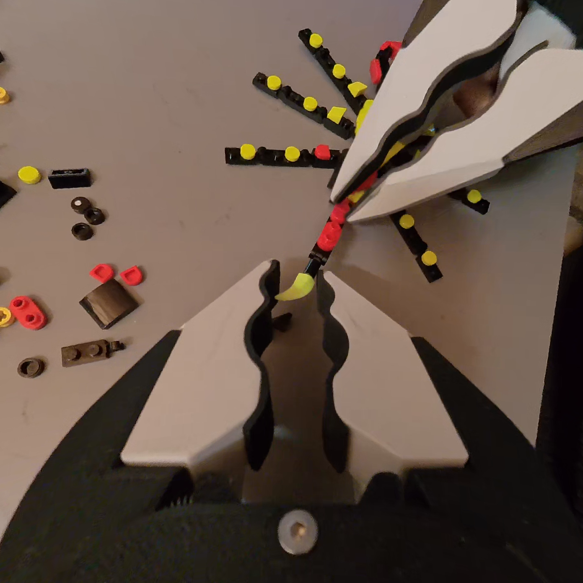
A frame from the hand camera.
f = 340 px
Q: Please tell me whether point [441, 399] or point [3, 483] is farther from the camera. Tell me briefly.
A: Point [3, 483] is deeper.
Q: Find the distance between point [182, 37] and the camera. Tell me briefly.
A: Point [182, 37] sits about 212 millimeters away.
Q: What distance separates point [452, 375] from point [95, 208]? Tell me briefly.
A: roughly 164 millimeters
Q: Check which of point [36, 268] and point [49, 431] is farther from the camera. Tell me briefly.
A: Point [36, 268] is the farther one.
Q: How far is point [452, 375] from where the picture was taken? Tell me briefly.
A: Looks like 80 millimeters.
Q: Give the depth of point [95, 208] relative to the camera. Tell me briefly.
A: It's about 162 millimeters away.
